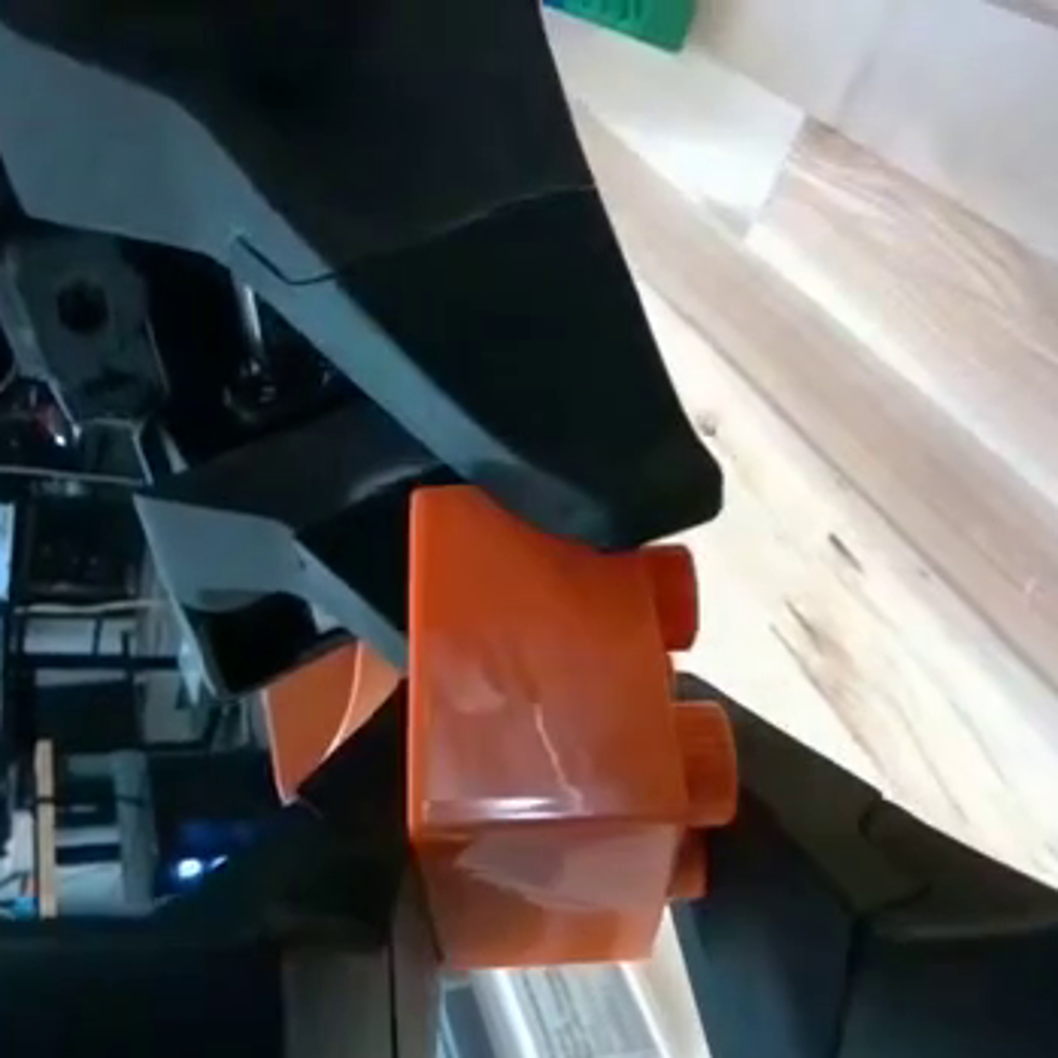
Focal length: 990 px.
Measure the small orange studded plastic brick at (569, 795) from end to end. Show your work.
Physical size ~ 3.9 cm
Endpoints: (569, 544), (569, 962)
Apparent size = 962 - 544 = 418 px
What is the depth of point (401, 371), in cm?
8.2
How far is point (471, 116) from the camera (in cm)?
9.1
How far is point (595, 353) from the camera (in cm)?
8.2
